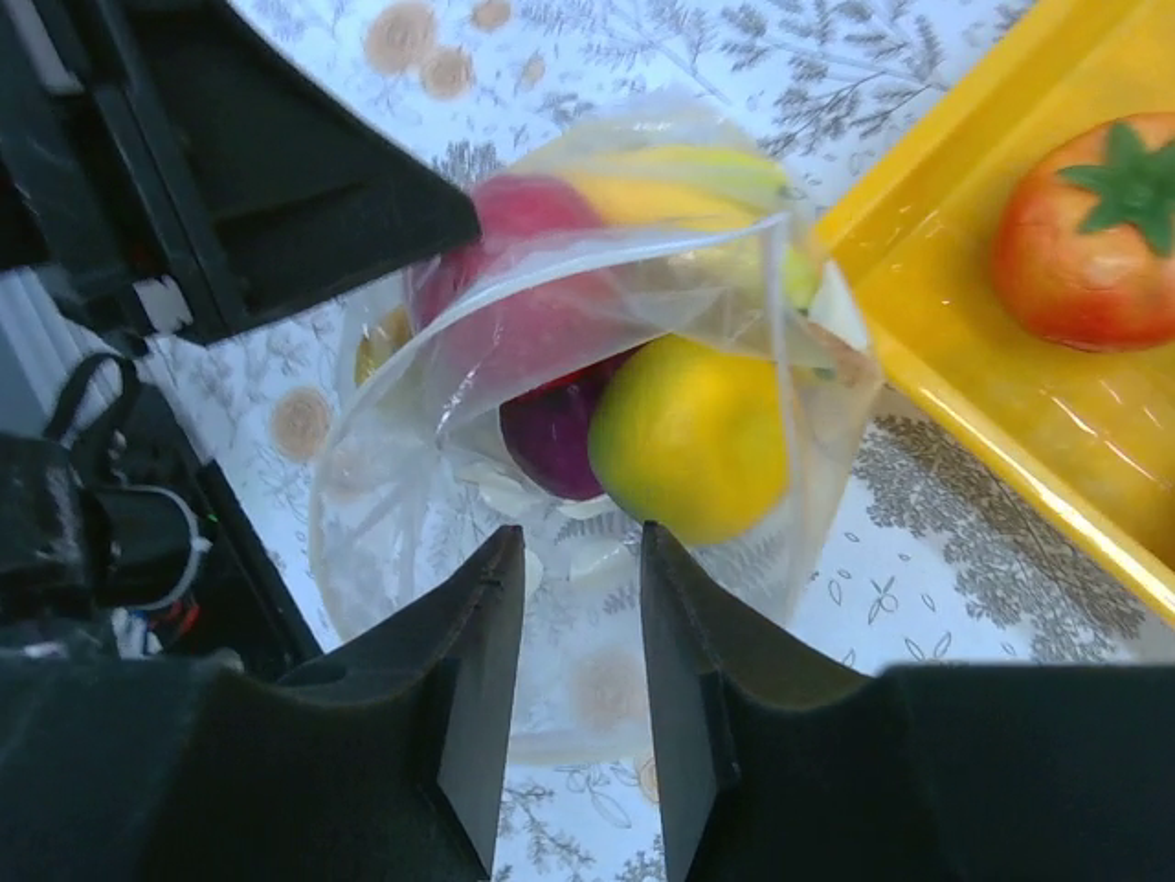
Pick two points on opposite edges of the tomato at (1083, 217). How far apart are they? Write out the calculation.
Real span ≈ 7.0 cm
Endpoints: (1083, 135), (1083, 348)
Apparent span = 348 − 135 = 213 px
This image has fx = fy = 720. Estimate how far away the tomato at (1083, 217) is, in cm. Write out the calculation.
Depth = focal length × real span ÷ apparent span = 720 × 7.0 ÷ 213 = 23.7 cm
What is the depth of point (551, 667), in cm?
33.0
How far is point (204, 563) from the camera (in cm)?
38.5
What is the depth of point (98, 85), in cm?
13.0
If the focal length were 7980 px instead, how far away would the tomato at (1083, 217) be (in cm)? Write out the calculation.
Depth = focal length × real span ÷ apparent span = 7980 × 7.0 ÷ 213 = 262.3 cm
